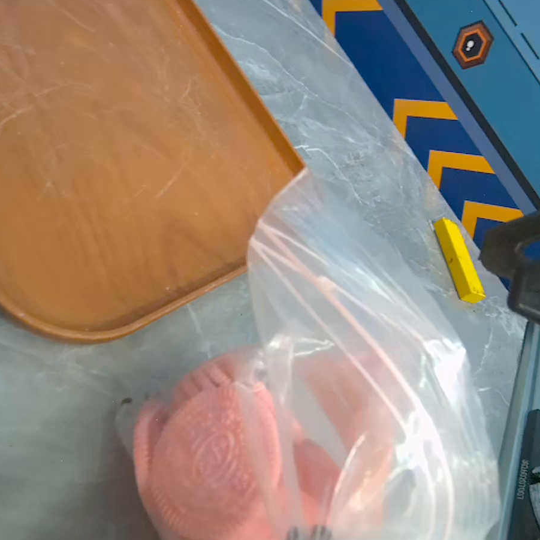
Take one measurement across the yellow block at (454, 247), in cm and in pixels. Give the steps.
Real size: about 9.3 cm
Edges: (443, 218), (475, 302)
Apparent size = sqrt((475 - 443)^2 + (302 - 218)^2) = 90 px
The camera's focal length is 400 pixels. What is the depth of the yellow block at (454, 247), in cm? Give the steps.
Distance from the camera = focal length * real size / apparent size = 400 * 9.3 / 90 = 41.3 cm
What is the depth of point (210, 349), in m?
0.20
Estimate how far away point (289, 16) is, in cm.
44.1
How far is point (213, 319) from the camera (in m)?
0.21
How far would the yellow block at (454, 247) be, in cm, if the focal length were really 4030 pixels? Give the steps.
Distance from the camera = focal length * real size / apparent size = 4030 * 9.3 / 90 = 416.4 cm
